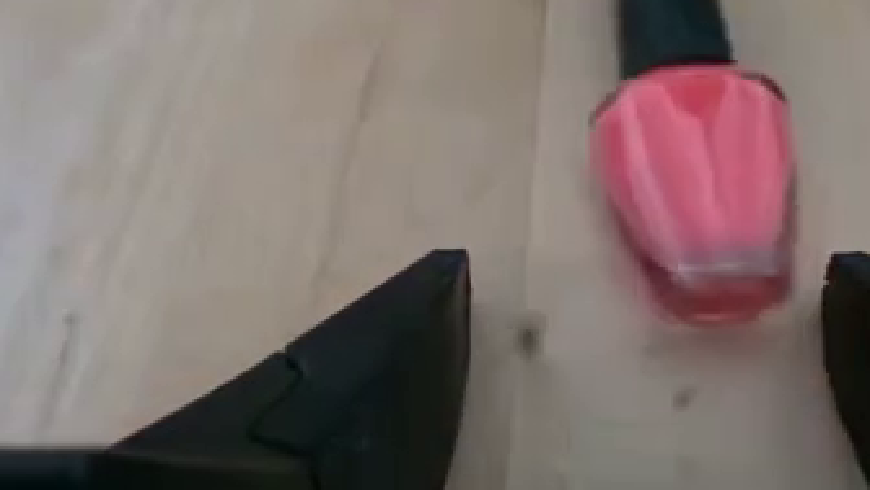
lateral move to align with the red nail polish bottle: Right: 0.2 in.
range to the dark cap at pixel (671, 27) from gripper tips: 1.3 in.
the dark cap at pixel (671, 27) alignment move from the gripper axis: Right: 0.2 in, up: 1.2 in.
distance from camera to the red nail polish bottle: 3.8 in.
